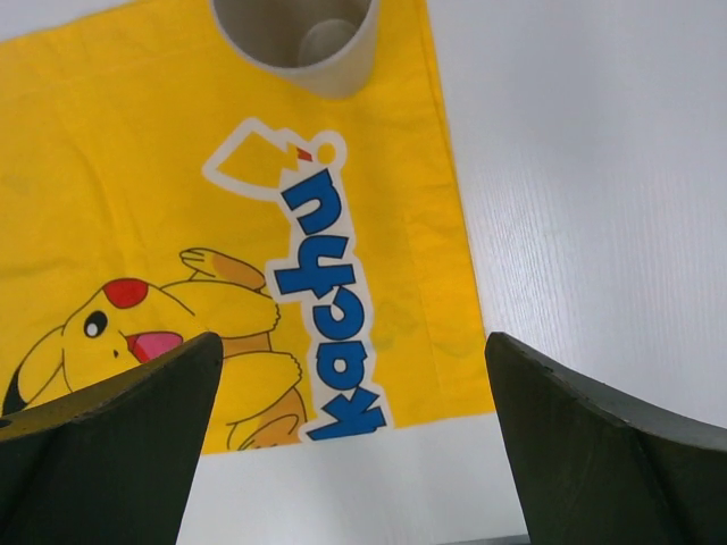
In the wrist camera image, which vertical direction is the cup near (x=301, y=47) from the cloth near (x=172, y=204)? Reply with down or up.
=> Up.
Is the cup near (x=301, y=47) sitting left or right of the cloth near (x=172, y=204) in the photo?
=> Right.
